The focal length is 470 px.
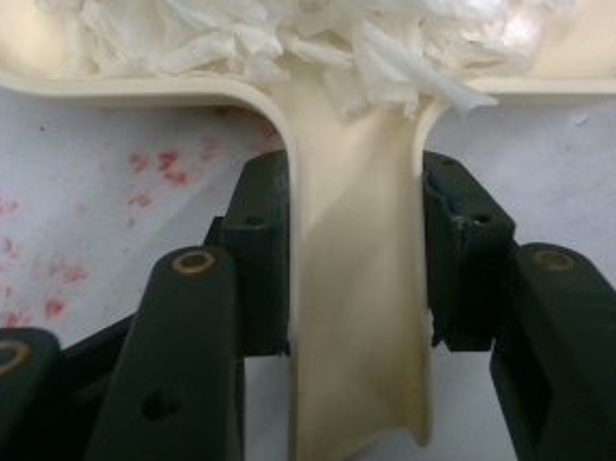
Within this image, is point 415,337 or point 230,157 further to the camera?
point 230,157

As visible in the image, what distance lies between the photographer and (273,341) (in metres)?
0.07

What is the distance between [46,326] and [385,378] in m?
0.08

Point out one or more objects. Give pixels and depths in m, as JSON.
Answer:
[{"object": "shreds", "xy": [299, 18], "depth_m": 0.084}]

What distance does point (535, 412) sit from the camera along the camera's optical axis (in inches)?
2.43

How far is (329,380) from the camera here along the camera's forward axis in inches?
3.57

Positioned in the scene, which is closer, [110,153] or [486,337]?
[486,337]

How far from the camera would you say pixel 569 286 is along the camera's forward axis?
0.06m

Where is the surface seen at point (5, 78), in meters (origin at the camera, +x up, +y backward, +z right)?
(0.026, -0.078, -0.051)

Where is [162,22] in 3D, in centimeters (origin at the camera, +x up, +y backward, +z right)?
(3.9, -8.6, -2.7)

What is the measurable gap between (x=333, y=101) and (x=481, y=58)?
29 mm

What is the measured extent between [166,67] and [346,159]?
38mm

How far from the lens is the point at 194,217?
10.9cm

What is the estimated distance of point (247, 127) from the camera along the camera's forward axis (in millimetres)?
108

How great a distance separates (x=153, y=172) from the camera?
0.11m

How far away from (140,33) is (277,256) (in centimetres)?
5.1

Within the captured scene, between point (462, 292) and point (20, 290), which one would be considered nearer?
point (462, 292)

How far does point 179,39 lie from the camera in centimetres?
8.5
